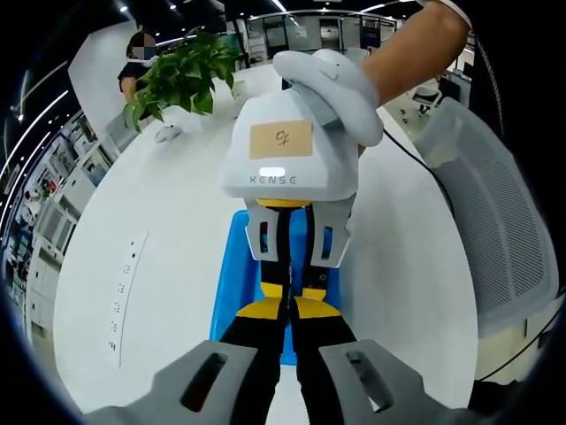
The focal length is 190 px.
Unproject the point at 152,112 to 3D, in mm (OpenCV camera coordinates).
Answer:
(-407, -304, 396)

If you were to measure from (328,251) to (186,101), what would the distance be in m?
0.499

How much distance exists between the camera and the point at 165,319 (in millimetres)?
199

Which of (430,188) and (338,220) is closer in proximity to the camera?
(338,220)

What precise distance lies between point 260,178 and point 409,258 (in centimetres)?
23.6

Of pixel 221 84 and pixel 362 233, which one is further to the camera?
pixel 221 84

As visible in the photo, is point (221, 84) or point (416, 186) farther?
point (221, 84)

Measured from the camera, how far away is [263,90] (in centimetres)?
68.1

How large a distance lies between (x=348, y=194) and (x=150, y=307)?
316mm

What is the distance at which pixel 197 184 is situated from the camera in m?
0.357

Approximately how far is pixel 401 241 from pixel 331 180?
0.723 feet

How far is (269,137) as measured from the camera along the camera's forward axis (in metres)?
0.070

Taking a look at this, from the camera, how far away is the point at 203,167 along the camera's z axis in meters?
0.389

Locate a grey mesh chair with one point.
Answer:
[495,221]

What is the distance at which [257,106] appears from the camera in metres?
0.073

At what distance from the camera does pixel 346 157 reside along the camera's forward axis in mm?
82

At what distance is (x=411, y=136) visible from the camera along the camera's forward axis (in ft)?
4.942

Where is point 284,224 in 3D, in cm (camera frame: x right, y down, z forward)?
(-0.2, 0.9, 15.3)
